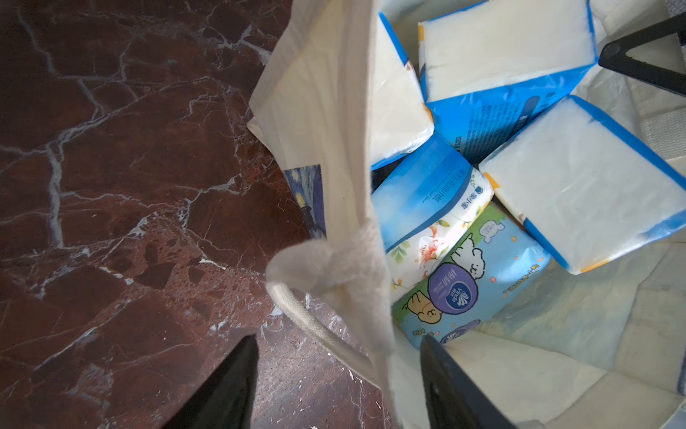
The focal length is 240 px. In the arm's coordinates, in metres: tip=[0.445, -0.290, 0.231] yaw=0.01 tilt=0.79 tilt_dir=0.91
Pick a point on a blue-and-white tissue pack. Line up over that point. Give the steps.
Blue-and-white tissue pack: pixel (506, 54)
Spot straight below the gripper: (241, 281)
Gap right in the picture ≈ 0.103 m
Gap up in the picture ≈ 0.147 m
Picture right, in the arm's axes = (cos(yaw), sin(yaw)) = (cos(0.01), sin(0.01)) = (1.000, 0.010)
Picture up, in the arm's axes = (-sin(yaw), cos(yaw)) = (-0.010, 1.000)
Move = gap right * picture right + gap up * picture up = 0.103 * (1.000, 0.010) + 0.147 * (-0.010, 1.000) = (0.102, 0.148) m
Target = tip + move = (0.445, -0.290) + (0.102, 0.148) = (0.547, -0.142) m
Distance to move = sqrt(0.102^2 + 0.148^2) = 0.180 m
Lined up to begin with (within 0.02 m)? 0.180 >= 0.02, so no
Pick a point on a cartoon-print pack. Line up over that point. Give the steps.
Cartoon-print pack: pixel (496, 260)
Spot straight below the gripper: (241, 281)
Gap right in the picture ≈ 0.145 m
Gap up in the picture ≈ 0.028 m
Picture right, in the arm's axes = (cos(yaw), sin(yaw)) = (cos(0.01), sin(0.01)) = (1.000, 0.010)
Picture up, in the arm's axes = (-sin(yaw), cos(yaw)) = (-0.010, 1.000)
Move = gap right * picture right + gap up * picture up = 0.145 * (1.000, 0.010) + 0.028 * (-0.010, 1.000) = (0.145, 0.029) m
Target = tip + move = (0.445, -0.290) + (0.145, 0.029) = (0.590, -0.261) m
Distance to move = sqrt(0.145^2 + 0.029^2) = 0.148 m
Lined up to begin with (within 0.02 m)? 0.148 >= 0.02, so no
